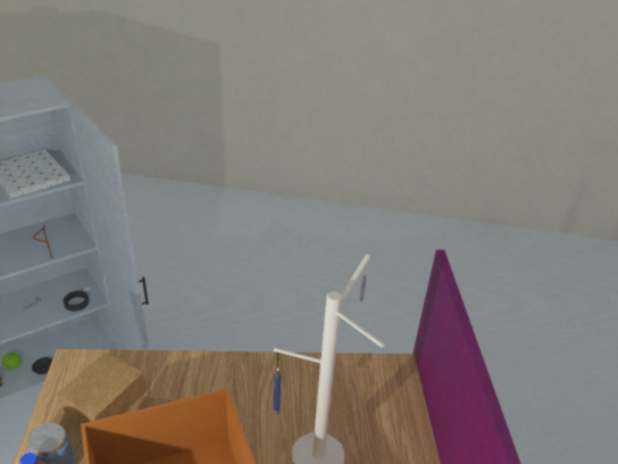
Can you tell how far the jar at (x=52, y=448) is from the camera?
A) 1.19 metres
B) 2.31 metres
A
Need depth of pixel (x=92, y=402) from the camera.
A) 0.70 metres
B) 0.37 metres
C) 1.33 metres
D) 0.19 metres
C
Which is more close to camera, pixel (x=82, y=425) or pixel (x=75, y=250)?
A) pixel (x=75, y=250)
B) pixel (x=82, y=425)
B
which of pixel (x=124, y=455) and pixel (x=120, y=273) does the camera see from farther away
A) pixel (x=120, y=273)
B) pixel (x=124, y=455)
A
